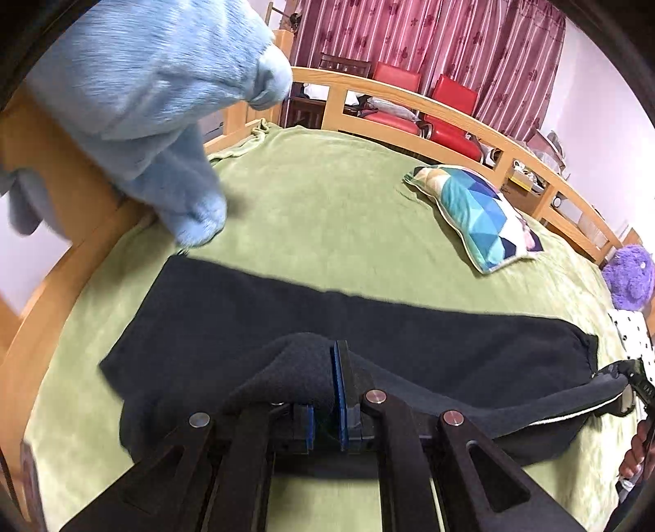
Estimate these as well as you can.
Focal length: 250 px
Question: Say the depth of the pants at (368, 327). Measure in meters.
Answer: About 0.308 m.

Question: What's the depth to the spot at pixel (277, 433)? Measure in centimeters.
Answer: The depth is 6.7 cm.

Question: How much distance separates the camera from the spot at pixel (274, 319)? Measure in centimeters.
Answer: Maybe 29.1 cm.

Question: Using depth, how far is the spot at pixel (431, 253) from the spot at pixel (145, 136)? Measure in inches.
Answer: ~19.2 in

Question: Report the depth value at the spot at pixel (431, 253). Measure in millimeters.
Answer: I'd estimate 455 mm.

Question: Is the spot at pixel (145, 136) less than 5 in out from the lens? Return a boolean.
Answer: False

